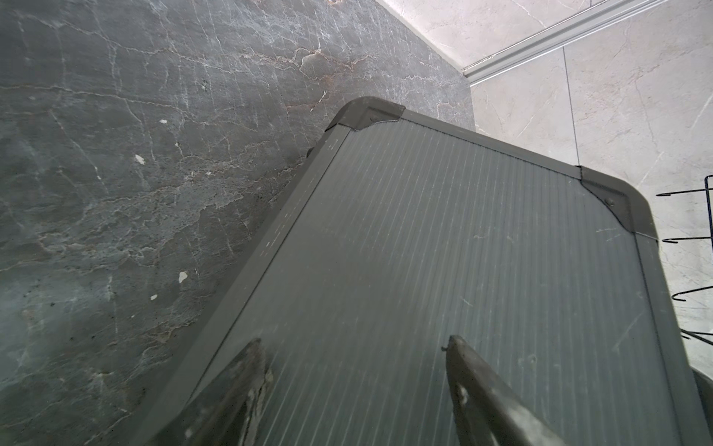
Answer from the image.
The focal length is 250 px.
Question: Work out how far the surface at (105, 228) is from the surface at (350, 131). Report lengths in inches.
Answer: Best guess: 5.6 in.

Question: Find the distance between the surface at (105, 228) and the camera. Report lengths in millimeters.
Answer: Roughly 131 mm.

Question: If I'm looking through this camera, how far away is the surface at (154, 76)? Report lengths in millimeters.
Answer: Looks like 151 mm.

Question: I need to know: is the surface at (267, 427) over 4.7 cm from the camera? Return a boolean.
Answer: true

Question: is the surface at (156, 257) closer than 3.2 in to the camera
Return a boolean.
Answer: false

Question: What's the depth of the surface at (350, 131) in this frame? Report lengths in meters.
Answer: Approximately 0.156 m.

